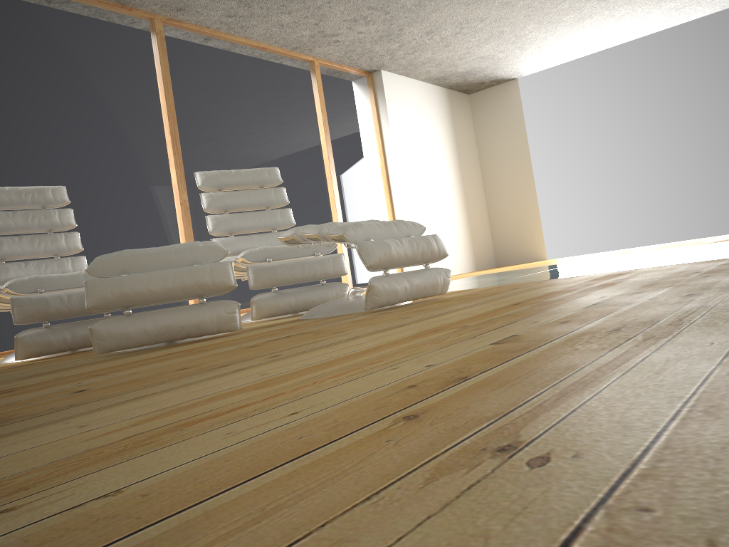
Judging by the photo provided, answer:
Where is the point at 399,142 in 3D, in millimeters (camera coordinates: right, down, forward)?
(407, -1297, 7280)

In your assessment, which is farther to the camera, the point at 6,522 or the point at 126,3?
the point at 126,3

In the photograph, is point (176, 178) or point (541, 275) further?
point (176, 178)

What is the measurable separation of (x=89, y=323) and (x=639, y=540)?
3104 millimetres

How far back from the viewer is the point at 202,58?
210 inches

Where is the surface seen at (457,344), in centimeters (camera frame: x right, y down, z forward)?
(18, 17, 120)

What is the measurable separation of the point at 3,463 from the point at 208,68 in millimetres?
5042

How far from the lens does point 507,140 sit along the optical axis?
8.55m

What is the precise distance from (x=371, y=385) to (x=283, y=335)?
4.04 feet

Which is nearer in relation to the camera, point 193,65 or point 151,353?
point 151,353

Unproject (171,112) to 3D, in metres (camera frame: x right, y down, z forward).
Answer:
(-1.52, -1.12, 4.97)

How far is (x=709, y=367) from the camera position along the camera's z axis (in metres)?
0.69

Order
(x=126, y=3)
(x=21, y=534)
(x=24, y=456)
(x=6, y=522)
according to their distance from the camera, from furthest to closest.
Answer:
(x=126, y=3) → (x=24, y=456) → (x=6, y=522) → (x=21, y=534)

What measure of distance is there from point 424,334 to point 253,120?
15.1 ft

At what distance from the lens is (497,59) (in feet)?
24.5

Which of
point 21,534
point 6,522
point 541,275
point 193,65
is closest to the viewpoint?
point 21,534

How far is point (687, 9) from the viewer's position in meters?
6.75

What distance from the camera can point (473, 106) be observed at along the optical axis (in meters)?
8.82

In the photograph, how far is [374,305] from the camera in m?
2.60

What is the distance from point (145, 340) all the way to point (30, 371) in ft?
1.31

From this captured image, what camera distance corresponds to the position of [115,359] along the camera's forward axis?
7.19 feet

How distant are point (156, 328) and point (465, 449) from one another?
82.7 inches

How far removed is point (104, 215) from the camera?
14.5 ft
